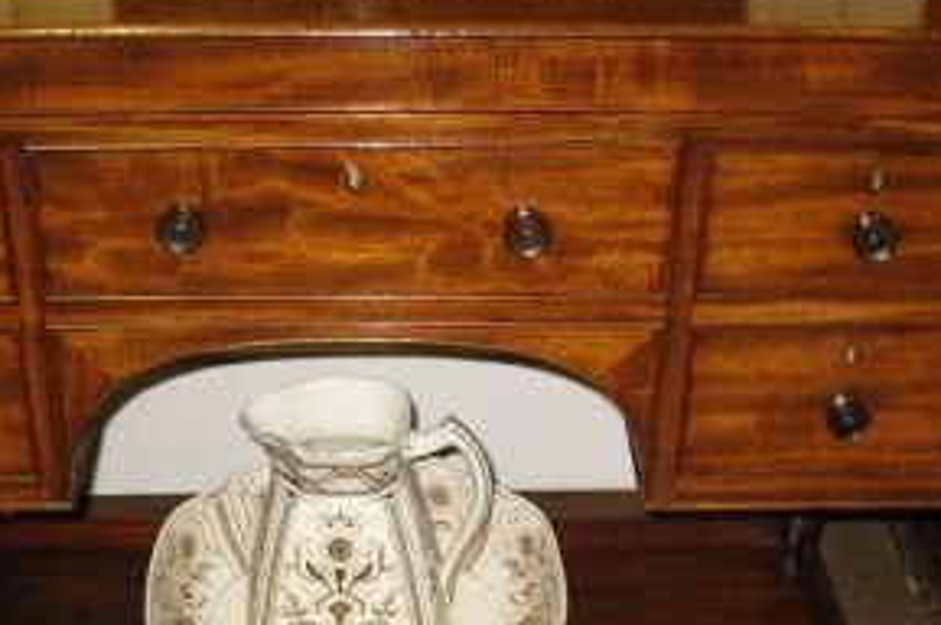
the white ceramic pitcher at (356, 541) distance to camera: 214 cm
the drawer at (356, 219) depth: 186 cm
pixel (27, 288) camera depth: 188 cm
